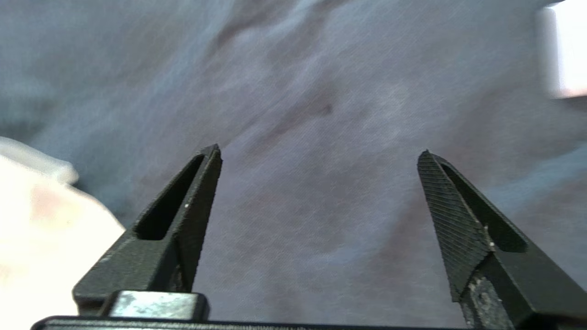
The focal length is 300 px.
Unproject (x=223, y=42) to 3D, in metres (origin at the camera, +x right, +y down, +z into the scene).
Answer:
(-0.042, -0.072, 0.172)

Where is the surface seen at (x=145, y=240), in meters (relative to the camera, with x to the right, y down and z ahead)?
(-0.038, 0.019, 0.074)

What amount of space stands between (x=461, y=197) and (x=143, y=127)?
0.560 feet

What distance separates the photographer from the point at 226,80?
0.17m

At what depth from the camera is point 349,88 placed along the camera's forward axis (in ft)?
0.55

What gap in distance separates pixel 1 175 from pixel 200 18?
13.0 centimetres

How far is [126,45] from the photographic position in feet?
0.57

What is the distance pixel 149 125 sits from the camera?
177 millimetres

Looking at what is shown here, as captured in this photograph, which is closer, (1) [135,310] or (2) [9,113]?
(1) [135,310]

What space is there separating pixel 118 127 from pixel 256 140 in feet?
0.29

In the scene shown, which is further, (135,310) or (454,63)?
(454,63)

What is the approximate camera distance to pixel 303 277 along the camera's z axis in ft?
0.50

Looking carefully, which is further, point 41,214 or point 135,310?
point 41,214

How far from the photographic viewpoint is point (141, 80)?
0.18m

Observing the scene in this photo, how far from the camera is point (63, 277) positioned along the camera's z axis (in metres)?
0.16

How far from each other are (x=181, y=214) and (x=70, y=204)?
117 millimetres

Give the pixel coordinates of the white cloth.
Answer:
(41,229)

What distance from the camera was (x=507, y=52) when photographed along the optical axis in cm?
15.9
